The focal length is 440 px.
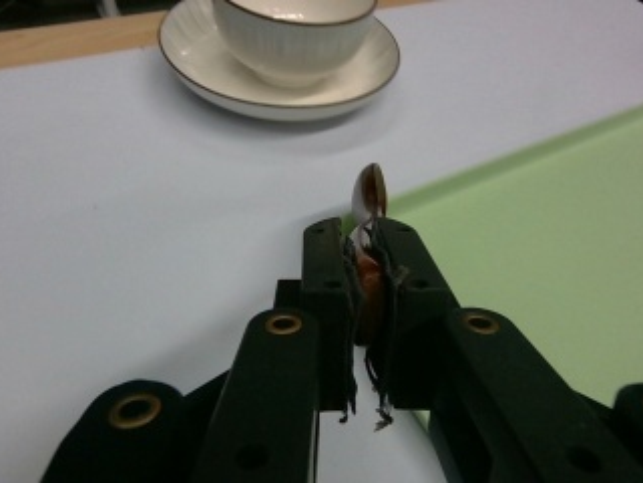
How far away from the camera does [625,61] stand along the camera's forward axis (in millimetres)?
453

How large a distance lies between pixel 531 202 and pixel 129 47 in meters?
0.358

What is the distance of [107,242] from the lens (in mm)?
234

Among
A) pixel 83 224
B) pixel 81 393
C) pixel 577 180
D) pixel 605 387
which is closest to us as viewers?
pixel 81 393

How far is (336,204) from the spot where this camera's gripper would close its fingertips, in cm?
16.3

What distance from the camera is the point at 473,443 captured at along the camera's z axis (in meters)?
0.065

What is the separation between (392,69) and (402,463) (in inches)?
10.20

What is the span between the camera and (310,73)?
297 millimetres

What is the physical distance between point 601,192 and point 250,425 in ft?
1.104

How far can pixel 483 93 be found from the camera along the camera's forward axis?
0.376m

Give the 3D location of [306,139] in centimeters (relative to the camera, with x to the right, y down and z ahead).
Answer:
(-1.1, -7.1, 30.7)

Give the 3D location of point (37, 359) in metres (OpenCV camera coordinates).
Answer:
(-0.127, 0.052, 0.192)

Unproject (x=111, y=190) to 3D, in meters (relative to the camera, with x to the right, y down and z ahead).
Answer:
(-0.125, -0.030, 0.256)

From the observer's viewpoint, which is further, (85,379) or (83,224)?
(83,224)

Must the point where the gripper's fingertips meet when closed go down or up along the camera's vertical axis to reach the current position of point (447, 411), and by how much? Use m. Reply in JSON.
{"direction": "down", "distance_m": 0.022}

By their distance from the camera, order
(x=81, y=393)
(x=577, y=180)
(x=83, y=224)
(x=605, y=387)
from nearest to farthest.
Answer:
(x=81, y=393), (x=605, y=387), (x=83, y=224), (x=577, y=180)

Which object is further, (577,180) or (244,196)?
(577,180)

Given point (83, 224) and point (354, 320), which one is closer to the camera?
point (354, 320)

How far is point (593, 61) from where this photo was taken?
0.443m

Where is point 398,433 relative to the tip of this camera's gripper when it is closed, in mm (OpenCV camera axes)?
(26, 77, 78)

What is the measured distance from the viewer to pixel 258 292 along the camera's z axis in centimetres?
22.7

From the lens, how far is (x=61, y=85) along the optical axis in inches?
12.22

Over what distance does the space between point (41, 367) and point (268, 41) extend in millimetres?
218

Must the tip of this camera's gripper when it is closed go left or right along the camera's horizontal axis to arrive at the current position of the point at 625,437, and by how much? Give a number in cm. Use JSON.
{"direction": "right", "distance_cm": 3.3}

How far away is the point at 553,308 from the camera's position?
24.4 cm

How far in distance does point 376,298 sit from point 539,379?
1.44 inches

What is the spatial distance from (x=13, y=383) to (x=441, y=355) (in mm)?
193
